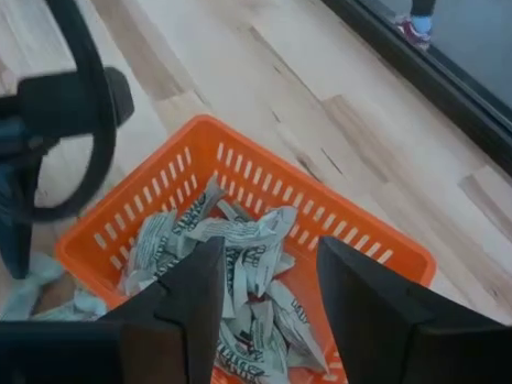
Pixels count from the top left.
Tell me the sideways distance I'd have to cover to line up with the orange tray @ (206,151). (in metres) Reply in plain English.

For the fingers to line up with the orange tray @ (206,151), the hand should shift 0.030 m to the left.

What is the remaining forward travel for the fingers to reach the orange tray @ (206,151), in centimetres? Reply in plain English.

The remaining forward travel before the fingers are even with the orange tray @ (206,151) is 12.2 cm.

